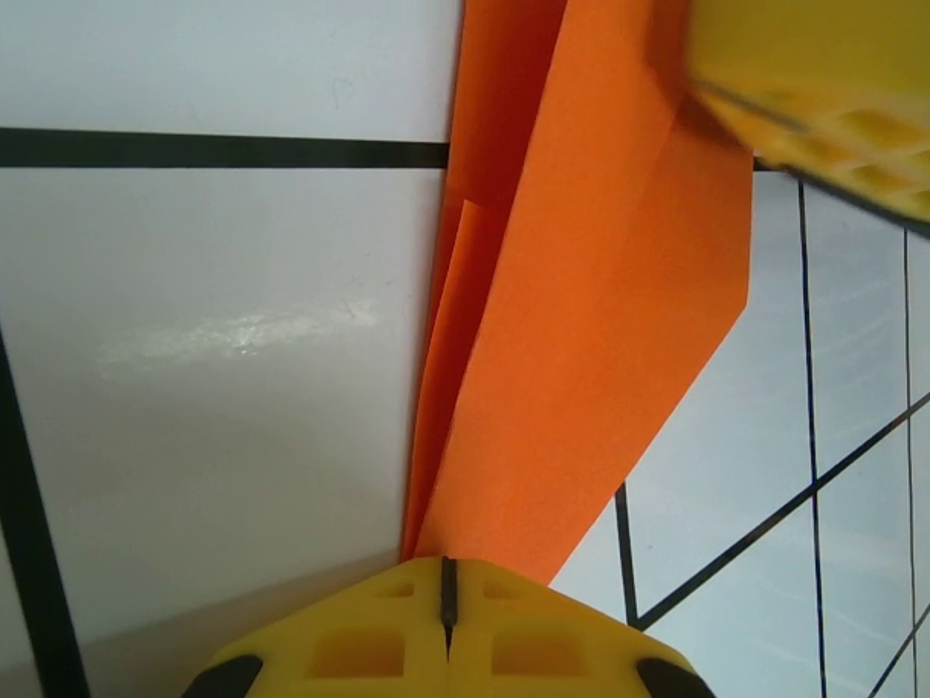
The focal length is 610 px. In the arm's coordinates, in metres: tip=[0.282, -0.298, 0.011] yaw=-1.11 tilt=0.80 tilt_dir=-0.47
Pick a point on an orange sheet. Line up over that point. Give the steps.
Orange sheet: pixel (590, 281)
Spot straight below the gripper: (431, 582)
Error right in the picture ≈ 0.035 m
Error up in the picture ≈ 0.051 m
Picture right, in the arm's axes = (cos(yaw), sin(yaw)) = (cos(-1.11), sin(-1.11)) = (0.445, -0.896)
Picture up, in the arm's axes = (-sin(yaw), cos(yaw)) = (0.896, 0.445)
Move = error right * picture right + error up * picture up = 0.035 * (0.445, -0.896) + 0.051 * (0.896, 0.445) = (0.061, -0.009) m
New position = tip + move = (0.282, -0.298) + (0.061, -0.009) = (0.343, -0.307) m
Distance to move = sqrt(0.061^2 + (-0.009)^2) = 0.062 m
Lined up to begin with (within 0.02 m)? 0.062 >= 0.02, so no
